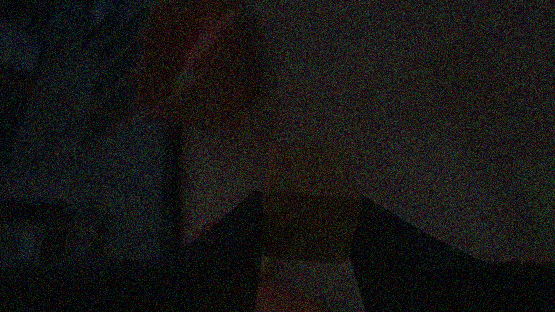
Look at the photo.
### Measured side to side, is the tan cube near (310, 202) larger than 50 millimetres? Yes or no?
no

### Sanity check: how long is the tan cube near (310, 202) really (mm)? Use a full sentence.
The object referred to as the tan cube near (310, 202) is roughly 41 millimetres long.

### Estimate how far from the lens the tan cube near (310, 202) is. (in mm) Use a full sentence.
The depth of the tan cube near (310, 202) is 81 millimetres.

